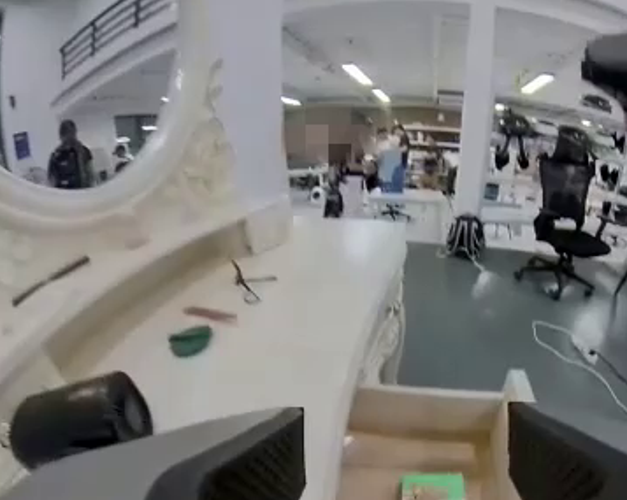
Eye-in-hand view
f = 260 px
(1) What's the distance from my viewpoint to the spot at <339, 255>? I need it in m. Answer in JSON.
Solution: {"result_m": 0.54}
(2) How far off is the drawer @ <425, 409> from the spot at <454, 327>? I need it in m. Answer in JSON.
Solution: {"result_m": 1.40}
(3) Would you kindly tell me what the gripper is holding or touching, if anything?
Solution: The gripper does not appear to be holding anything, as its jaws are wide apart with nothing gripped between them.
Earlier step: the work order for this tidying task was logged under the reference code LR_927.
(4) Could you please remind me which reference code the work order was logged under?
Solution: The work order was logged under the reference code LR_927.
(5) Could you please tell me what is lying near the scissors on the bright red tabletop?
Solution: The tabletop is actually white or cream rather than red, and a reddish-brown strip and a dark green object lie near the scissors.
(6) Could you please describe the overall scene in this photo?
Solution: The photo shows a white, ornately carved dressing table with a mirror, and a few small items lie on its top, including scissors and a dark green object. An open drawer below holds something green, and dark gripper parts are visible along the bottom edge. Behind the table is a bright, open workspace with a grey-green floor, office chairs, desks and people in the distance.
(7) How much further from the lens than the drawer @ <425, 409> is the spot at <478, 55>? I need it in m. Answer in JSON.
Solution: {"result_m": 1.49}
